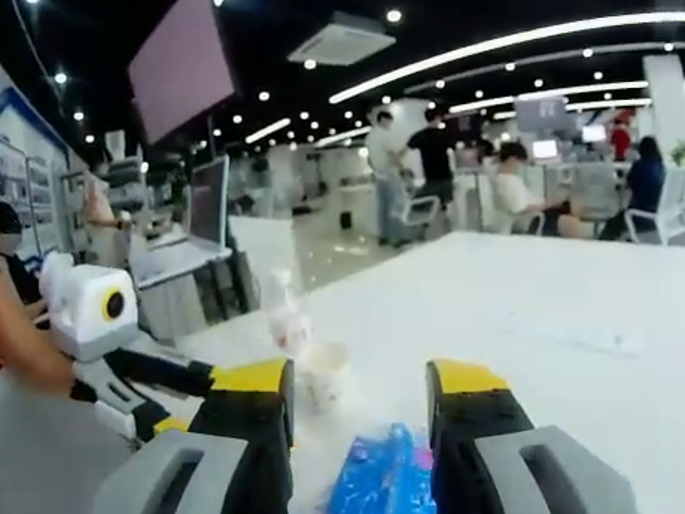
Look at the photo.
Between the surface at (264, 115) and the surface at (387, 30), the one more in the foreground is the surface at (387, 30).
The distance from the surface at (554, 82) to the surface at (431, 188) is 3.70 metres.
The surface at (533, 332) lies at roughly 0.46 metres from the camera.
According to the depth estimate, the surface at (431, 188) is 3.14 metres from the camera.
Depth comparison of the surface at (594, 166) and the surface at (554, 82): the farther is the surface at (554, 82).
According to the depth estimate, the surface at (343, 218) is 5.15 metres from the camera.
